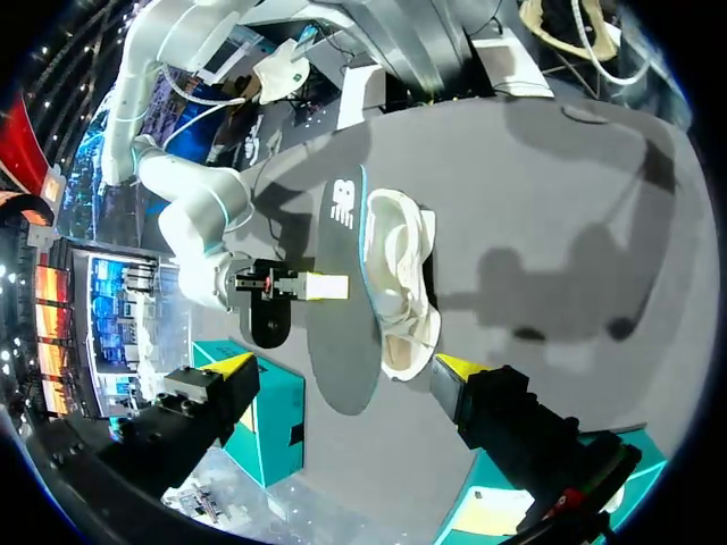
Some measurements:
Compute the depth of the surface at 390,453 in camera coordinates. 37.0 centimeters
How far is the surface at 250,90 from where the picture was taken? 254.9 centimeters
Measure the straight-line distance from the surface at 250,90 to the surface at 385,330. 388.8 centimeters
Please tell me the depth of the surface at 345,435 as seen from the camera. 42.9 centimeters
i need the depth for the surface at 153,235 157.0 centimeters
